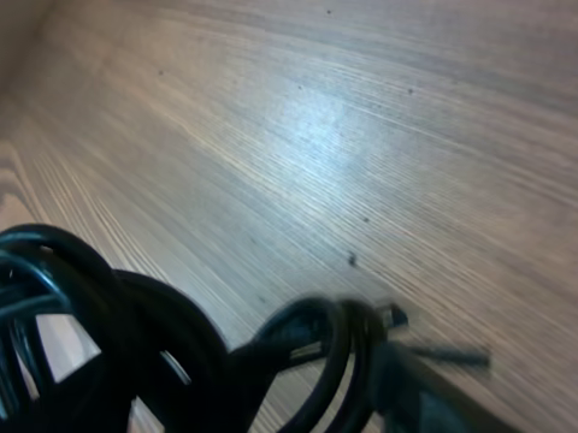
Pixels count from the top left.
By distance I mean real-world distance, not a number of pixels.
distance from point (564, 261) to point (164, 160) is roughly 14 inches
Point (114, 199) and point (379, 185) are 12 inches apart.
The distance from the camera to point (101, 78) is 20 inches.
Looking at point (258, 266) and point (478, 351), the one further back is point (258, 266).
